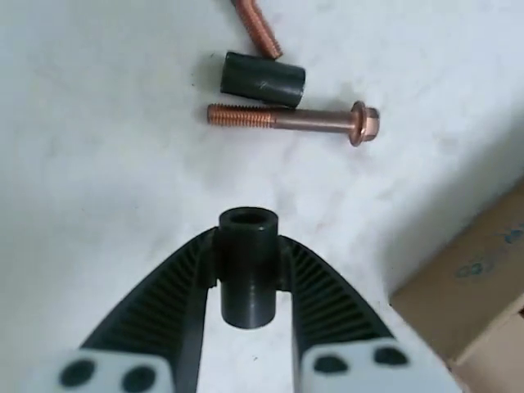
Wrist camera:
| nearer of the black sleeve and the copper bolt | the black sleeve |
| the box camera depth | 14.9 centimeters |
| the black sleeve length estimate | 4.2 centimeters |
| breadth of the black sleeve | 2.2 centimeters |
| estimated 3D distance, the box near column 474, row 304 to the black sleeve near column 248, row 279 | 9.5 centimeters |
